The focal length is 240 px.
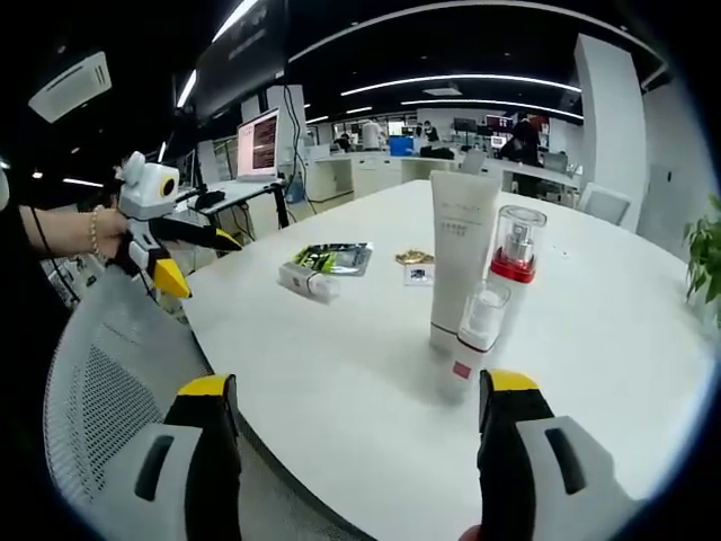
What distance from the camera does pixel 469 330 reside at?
152mm

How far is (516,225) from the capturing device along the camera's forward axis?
14.5cm

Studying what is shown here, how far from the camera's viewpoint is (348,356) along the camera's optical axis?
0.855 feet

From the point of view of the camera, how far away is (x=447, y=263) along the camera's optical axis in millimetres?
204

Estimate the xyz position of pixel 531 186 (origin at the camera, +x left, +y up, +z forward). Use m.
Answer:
(-2.296, 1.119, 2.383)

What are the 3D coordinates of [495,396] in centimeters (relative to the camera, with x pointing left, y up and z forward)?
(-5.7, -5.2, 7.6)

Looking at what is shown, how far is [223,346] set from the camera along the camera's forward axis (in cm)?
28.4

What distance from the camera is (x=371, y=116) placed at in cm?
511.7

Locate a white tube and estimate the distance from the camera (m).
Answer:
[461, 254], 0.191 m

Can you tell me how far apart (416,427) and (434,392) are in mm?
43

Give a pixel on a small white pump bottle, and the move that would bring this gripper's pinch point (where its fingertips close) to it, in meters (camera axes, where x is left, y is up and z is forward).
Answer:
(474, 339), offset (-0.072, 0.007, 0.021)

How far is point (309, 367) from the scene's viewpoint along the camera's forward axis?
0.251m

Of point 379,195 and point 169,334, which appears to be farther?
point 379,195

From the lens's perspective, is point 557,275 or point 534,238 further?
point 557,275

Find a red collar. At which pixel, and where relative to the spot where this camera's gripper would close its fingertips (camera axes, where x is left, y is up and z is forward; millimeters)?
(515,274), offset (-107, 53, 23)

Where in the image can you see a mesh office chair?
[101,384]

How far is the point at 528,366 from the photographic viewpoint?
7.97 inches

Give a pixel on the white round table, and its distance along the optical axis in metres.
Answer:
[338,372], 0.243 metres

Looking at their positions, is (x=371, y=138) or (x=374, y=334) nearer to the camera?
(x=374, y=334)

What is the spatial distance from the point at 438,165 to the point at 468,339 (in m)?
2.795

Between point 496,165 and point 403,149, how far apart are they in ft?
3.771

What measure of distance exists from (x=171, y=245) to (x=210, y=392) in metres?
0.269
